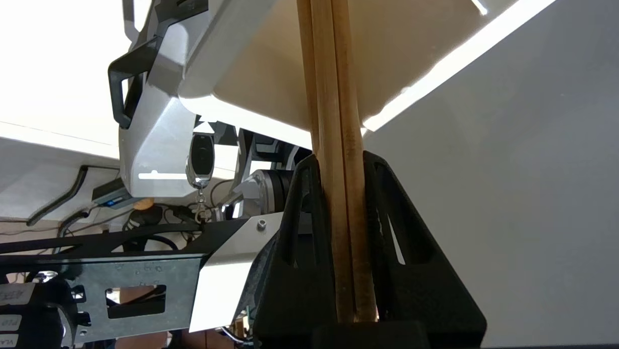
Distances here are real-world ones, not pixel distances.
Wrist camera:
[request] How far is the spot at 208,286 to the spot at 157,146? No need to be exact. Don't use digits.
[reply] thirty-eight centimetres
[request] Of the two, the spot at 93,58 and the spot at 208,286, which one is farther back?
[reply] the spot at 93,58
[request] If I'm looking through this camera, how far away is the spot at 114,181? No need to be exact. Don't use digits.
[reply] one hundred twelve centimetres
[request] How far apart are the spot at 93,58 and the spot at 59,250 in real space, point to point? No need to be exact. Don't use digits.
[reply] sixty-three centimetres
